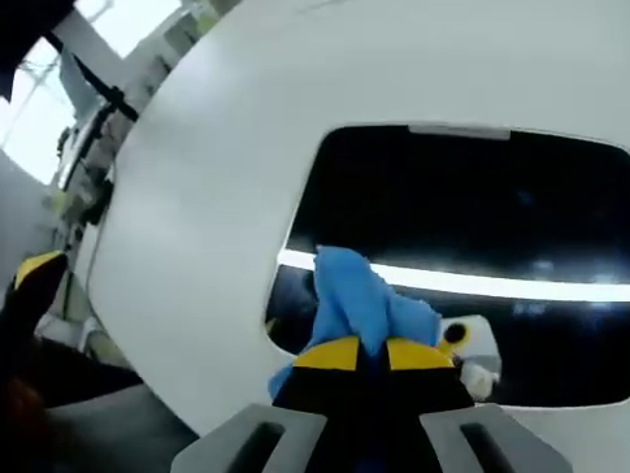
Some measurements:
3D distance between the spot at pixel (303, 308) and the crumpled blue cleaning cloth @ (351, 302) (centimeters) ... 5.1
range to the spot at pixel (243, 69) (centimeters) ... 33.7
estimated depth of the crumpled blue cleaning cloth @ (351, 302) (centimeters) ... 11.3
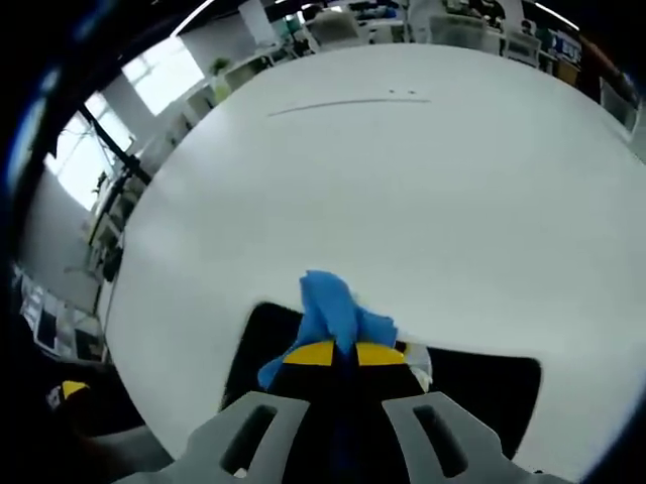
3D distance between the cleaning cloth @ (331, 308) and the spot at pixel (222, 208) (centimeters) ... 20.6
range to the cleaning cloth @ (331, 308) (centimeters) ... 11.4
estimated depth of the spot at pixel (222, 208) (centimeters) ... 24.0
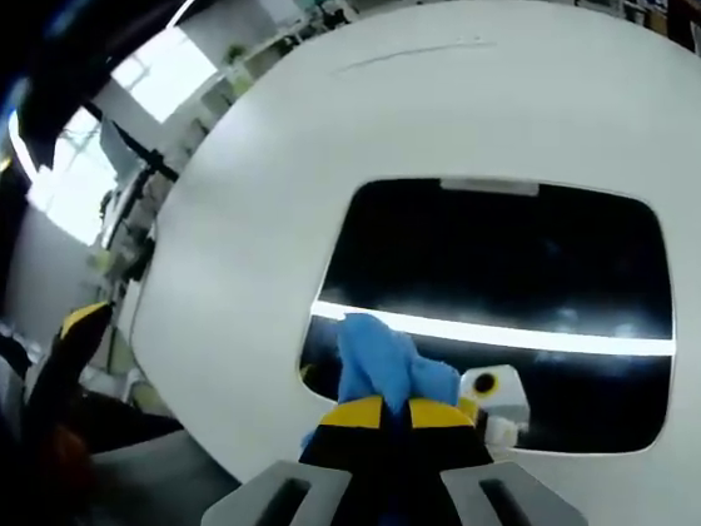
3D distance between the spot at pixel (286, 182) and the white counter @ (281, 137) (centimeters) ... 12.1
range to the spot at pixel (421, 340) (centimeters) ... 13.2
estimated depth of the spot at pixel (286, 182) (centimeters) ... 26.9
